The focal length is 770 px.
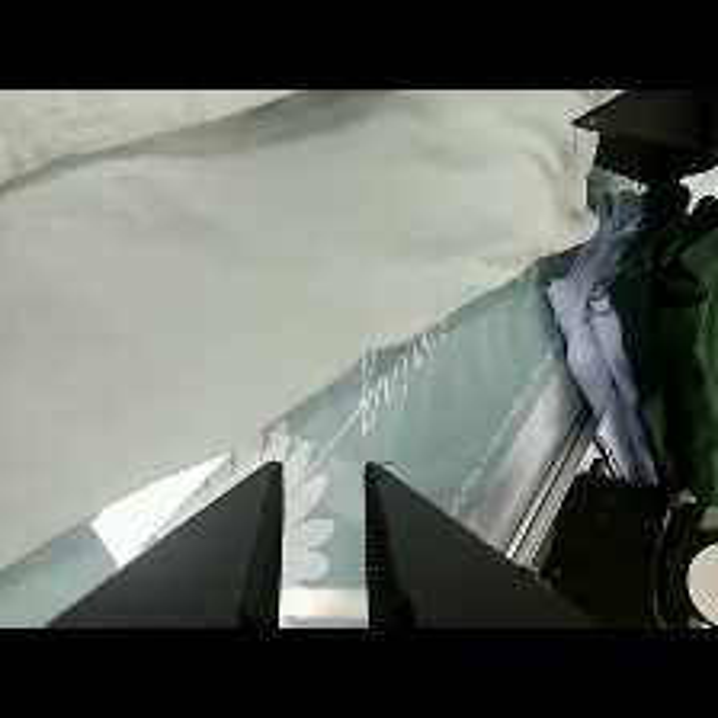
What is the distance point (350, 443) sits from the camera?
1.219 feet

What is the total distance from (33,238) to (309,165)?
0.133 metres

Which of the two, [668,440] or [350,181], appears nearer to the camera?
[350,181]

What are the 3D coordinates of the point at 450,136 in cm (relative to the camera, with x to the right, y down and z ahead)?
(6.3, -12.7, 41.6)

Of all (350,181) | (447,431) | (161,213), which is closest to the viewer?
(161,213)

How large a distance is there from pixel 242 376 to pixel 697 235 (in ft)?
1.336

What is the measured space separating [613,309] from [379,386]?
228mm

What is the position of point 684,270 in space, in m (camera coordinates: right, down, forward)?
(0.239, -0.069, 0.525)

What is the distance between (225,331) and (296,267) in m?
0.048

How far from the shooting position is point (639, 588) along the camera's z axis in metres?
0.485

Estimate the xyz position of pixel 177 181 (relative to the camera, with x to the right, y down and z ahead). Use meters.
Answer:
(-0.056, -0.069, 0.278)

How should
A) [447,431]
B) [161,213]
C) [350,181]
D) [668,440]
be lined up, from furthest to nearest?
[668,440], [447,431], [350,181], [161,213]

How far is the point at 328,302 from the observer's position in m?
0.349

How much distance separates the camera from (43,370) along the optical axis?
9.60 inches

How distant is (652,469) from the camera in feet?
1.974

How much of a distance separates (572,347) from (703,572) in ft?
0.552

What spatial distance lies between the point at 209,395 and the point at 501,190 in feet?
0.831

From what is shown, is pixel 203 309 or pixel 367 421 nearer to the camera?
pixel 203 309

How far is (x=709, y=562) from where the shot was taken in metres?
0.477

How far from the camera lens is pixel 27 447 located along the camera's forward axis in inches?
9.51

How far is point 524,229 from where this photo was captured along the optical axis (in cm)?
49.3

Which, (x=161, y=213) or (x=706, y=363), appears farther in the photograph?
(x=706, y=363)

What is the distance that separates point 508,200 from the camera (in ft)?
1.551
